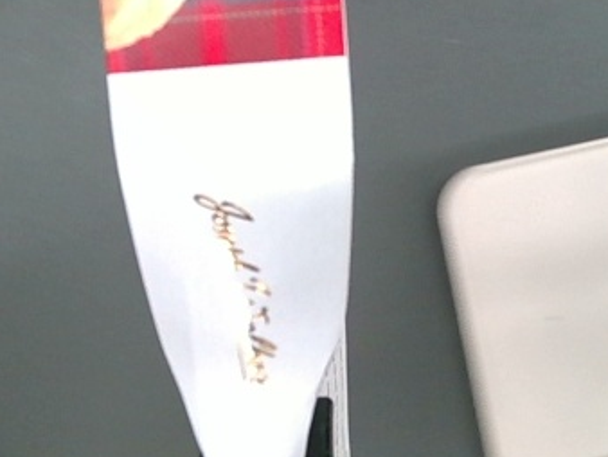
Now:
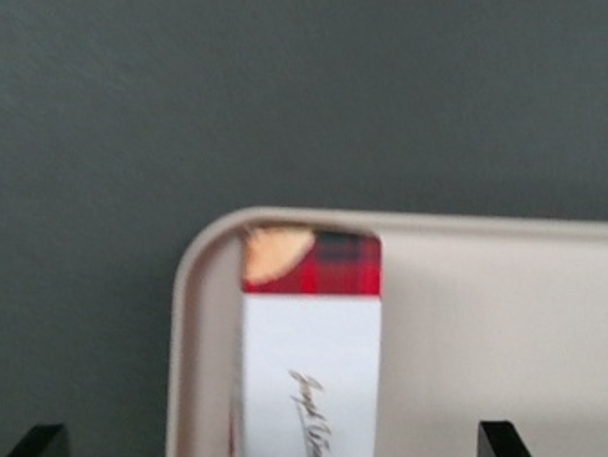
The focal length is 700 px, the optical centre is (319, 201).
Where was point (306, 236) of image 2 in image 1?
moved
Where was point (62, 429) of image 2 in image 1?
on the gripper
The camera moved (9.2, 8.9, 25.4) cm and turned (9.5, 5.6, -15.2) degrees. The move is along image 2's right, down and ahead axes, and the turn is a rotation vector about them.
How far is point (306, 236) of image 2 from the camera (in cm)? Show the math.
Same point in image 1: it moved, so can't triangulate
Estimated depth ≈ 18.5 cm
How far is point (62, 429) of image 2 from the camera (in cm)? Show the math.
Same point in image 1: it moves with the camera, so can't triangulate
Estimated depth ≈ 14.6 cm
